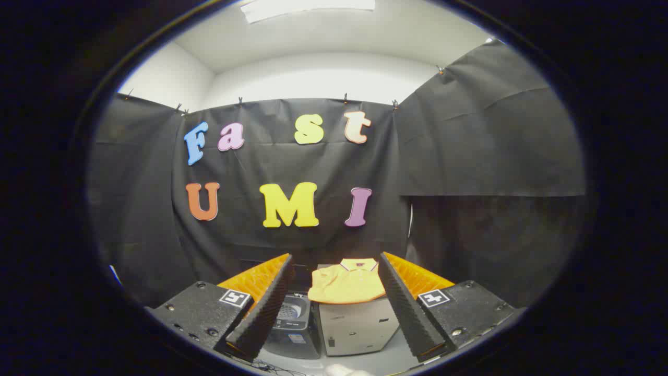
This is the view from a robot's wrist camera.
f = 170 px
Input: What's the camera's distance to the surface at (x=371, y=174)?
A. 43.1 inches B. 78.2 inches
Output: A.
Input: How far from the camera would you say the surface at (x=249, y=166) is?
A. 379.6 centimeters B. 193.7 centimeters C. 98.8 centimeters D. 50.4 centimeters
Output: C.
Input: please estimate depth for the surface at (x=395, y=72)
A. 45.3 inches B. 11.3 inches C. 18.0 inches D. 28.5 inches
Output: A.
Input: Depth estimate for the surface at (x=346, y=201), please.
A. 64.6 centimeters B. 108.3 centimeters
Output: B.
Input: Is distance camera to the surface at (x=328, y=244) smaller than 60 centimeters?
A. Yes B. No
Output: B.
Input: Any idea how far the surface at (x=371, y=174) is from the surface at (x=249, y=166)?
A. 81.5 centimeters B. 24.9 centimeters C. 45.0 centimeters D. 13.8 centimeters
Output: A.
